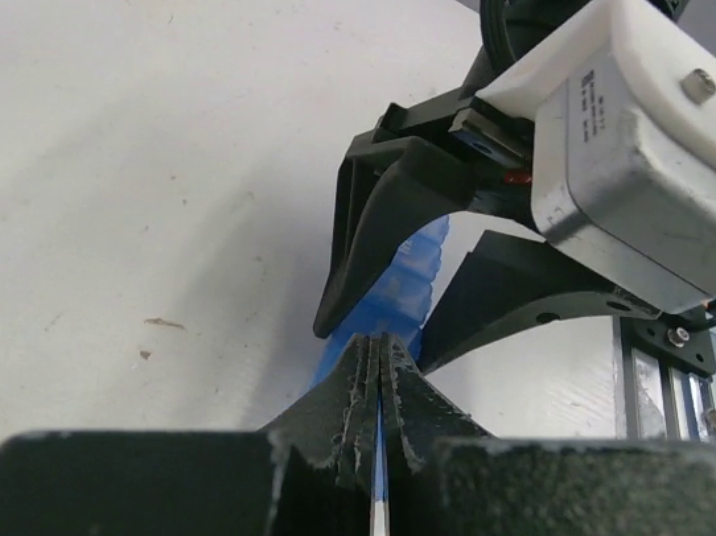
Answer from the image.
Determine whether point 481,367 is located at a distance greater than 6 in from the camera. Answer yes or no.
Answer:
yes
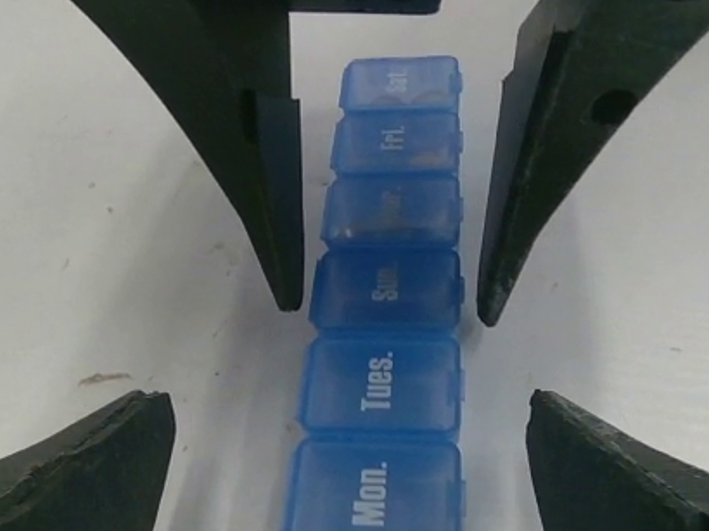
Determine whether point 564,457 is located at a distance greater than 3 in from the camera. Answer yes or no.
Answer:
yes
